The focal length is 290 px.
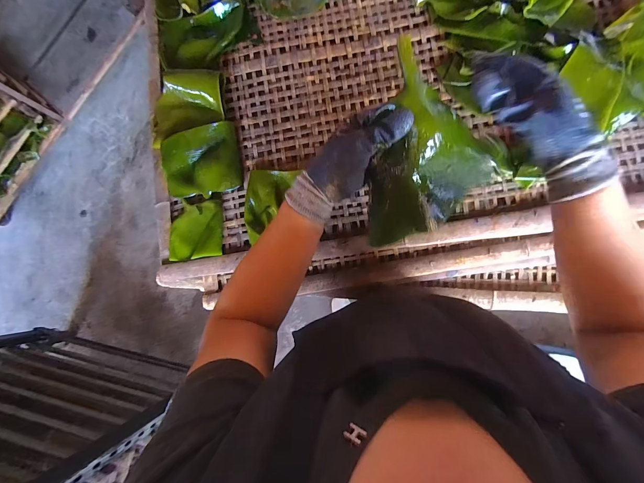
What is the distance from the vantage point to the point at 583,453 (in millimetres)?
184

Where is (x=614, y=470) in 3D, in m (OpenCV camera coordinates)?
(0.174, 0.136, 0.175)

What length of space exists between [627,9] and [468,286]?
1.962ft

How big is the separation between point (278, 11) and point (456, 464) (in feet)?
2.591

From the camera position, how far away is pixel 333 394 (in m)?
0.229

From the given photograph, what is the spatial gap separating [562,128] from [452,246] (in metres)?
0.325

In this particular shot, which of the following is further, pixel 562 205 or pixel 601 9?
pixel 601 9

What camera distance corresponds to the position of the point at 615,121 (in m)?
0.515

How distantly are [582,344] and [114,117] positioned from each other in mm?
2502

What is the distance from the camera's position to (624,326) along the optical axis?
319 mm

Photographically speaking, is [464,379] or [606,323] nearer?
[464,379]

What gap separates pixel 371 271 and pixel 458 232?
0.186 meters

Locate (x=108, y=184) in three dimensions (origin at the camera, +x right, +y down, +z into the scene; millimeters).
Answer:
(-1318, -352, 1814)

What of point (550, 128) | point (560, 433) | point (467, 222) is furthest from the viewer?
point (467, 222)

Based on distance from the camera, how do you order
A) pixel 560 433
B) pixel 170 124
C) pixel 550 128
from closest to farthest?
pixel 560 433
pixel 550 128
pixel 170 124

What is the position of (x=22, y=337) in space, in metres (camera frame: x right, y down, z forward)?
(-1.671, 0.539, 1.637)

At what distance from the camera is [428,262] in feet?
1.948

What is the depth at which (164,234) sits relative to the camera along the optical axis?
24.24 inches

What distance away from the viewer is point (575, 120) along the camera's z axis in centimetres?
31.1

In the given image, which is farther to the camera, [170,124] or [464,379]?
[170,124]

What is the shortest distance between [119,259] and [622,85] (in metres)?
2.360

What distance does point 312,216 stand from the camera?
376mm

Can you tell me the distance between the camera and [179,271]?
597 mm
